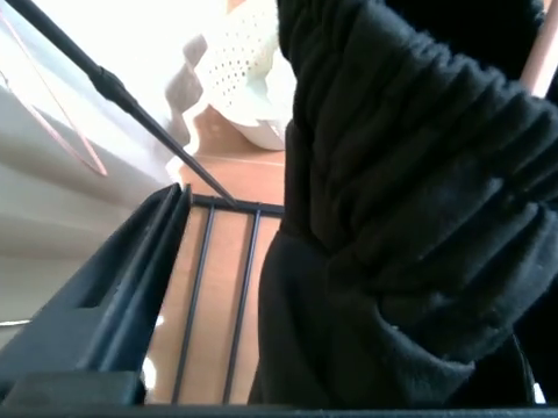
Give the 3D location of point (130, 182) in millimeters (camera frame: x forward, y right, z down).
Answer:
(1169, -445, -79)

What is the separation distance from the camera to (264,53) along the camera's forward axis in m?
1.343

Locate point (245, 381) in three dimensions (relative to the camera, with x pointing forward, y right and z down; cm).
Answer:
(122.0, -10.6, 55.1)

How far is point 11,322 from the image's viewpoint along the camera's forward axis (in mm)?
821

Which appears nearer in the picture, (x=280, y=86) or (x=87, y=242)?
(x=87, y=242)

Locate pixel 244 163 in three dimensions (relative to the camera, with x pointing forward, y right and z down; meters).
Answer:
(1.396, -0.125, -0.167)

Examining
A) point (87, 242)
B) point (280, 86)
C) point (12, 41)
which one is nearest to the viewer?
point (12, 41)

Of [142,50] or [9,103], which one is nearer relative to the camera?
[9,103]

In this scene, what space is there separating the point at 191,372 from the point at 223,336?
157mm

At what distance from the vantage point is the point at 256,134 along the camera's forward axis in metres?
1.217

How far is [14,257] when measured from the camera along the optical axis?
0.831 meters

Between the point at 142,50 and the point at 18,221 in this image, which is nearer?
the point at 18,221

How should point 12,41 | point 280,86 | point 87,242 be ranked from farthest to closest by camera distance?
1. point 280,86
2. point 87,242
3. point 12,41

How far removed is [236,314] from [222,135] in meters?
0.649

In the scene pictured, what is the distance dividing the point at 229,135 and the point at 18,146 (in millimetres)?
733

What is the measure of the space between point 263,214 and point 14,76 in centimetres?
78.2

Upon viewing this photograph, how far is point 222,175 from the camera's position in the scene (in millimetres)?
1401

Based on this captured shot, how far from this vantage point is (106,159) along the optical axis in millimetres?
1027

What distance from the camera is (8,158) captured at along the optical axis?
2.596ft

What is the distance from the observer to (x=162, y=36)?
120.3 cm

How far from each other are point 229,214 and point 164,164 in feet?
0.947

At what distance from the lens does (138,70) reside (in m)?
1.113

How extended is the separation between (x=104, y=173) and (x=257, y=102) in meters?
0.624
